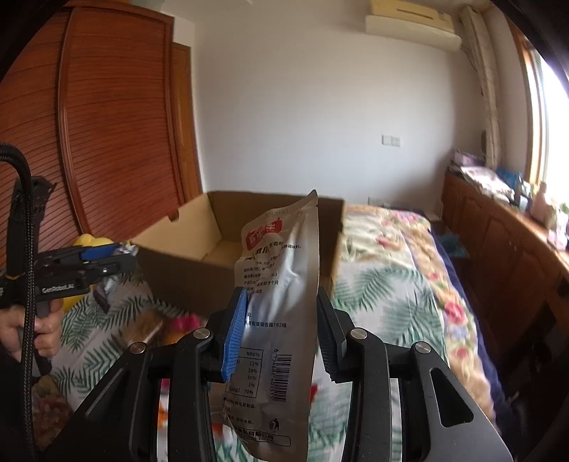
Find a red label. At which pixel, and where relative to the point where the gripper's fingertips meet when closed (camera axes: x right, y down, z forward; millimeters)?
(264,230), offset (-11, -40, 18)

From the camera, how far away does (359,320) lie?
0.29 m

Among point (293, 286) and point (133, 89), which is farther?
point (133, 89)

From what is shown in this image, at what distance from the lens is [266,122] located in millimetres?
1850

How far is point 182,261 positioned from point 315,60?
6.600 feet

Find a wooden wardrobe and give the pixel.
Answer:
(107, 142)

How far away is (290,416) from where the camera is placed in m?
0.07

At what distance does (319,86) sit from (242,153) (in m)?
1.00

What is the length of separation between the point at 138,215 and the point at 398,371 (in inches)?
47.20

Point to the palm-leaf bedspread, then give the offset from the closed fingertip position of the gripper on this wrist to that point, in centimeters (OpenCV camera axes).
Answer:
(384,295), offset (17.9, 6.5, 20.3)

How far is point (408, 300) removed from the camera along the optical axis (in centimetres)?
31.3

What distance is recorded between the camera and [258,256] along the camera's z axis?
0.436 feet

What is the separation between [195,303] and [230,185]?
2121 mm

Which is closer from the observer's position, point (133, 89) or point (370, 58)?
point (133, 89)

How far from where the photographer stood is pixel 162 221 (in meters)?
0.35

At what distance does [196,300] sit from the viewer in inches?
11.38

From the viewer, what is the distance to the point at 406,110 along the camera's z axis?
1.43 metres

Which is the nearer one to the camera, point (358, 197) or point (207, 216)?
point (207, 216)

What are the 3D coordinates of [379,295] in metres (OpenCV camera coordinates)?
(0.171, 0.102, 0.333)

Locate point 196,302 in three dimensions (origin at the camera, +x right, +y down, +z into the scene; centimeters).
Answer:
(-12.0, 9.8, 29.4)
